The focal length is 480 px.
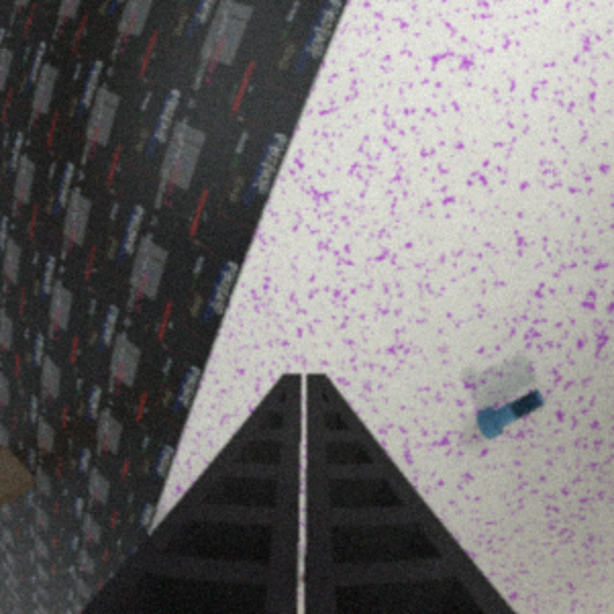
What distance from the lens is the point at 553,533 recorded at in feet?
0.587

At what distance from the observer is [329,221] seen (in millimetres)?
185

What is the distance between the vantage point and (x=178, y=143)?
40.32 inches

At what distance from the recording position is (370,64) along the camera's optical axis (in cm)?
16.2

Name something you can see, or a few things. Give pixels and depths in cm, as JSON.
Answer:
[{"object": "bolt", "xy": [506, 413], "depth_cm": 16.6}]

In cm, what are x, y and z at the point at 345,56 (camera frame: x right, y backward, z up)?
(1.6, -16.5, 9.6)

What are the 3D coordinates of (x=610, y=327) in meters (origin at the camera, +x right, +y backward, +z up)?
(0.112, -0.151, -0.010)

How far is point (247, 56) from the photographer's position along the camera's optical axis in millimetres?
901

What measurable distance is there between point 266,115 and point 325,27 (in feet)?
0.722

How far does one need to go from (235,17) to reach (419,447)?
3.262 feet

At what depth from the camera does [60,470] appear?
1618 mm

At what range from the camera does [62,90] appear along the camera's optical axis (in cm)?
114.3

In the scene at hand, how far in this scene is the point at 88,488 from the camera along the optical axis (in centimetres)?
155.7
